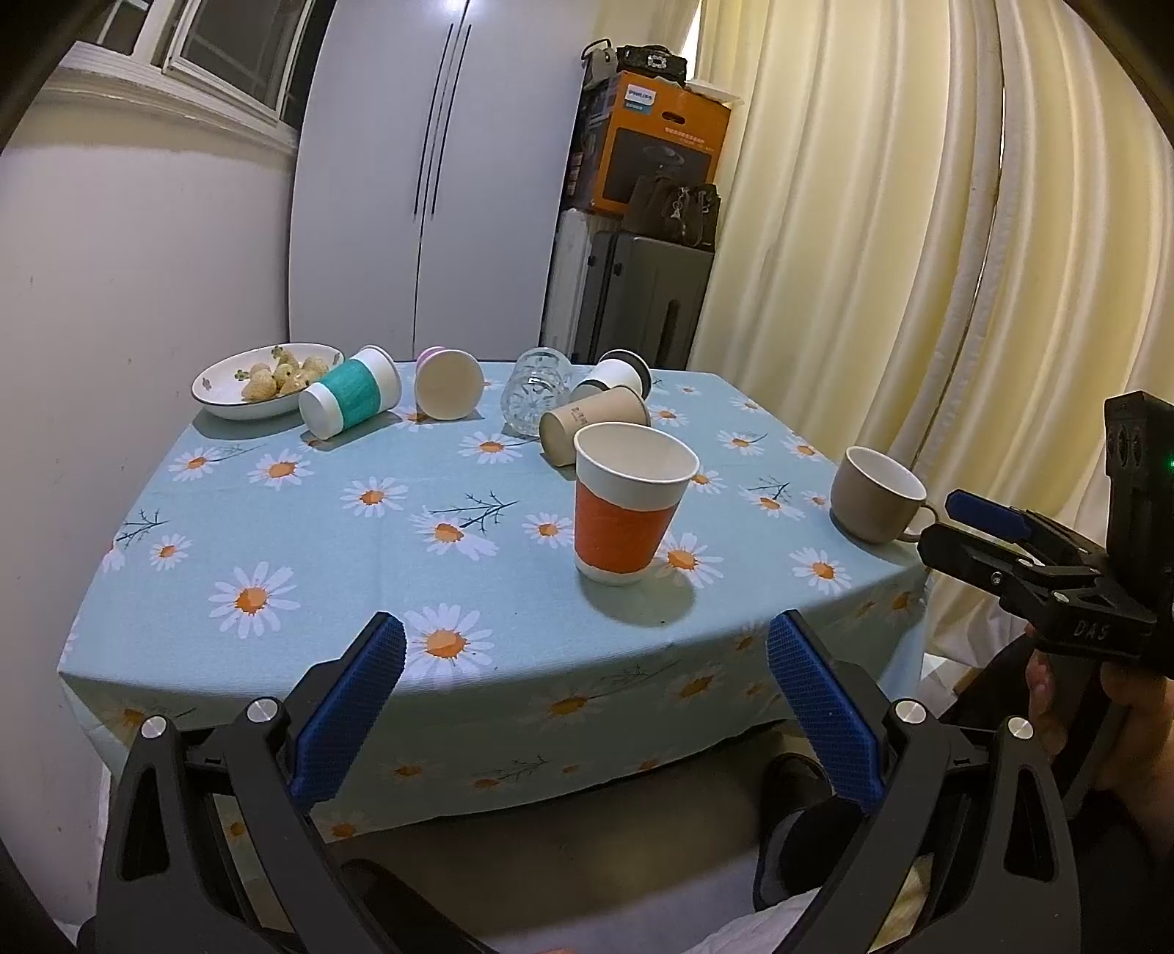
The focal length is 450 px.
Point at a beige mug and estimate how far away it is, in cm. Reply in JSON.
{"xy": [878, 494], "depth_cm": 36.5}
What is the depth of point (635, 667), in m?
0.26
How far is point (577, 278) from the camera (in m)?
1.50
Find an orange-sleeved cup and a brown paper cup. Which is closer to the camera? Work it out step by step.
Orange-sleeved cup: at (609, 534), depth ≈ 27.8 cm
Brown paper cup: at (609, 402), depth ≈ 41.7 cm
Depths: 27.8 < 41.7
Closer to the camera: orange-sleeved cup
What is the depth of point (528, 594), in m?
0.28
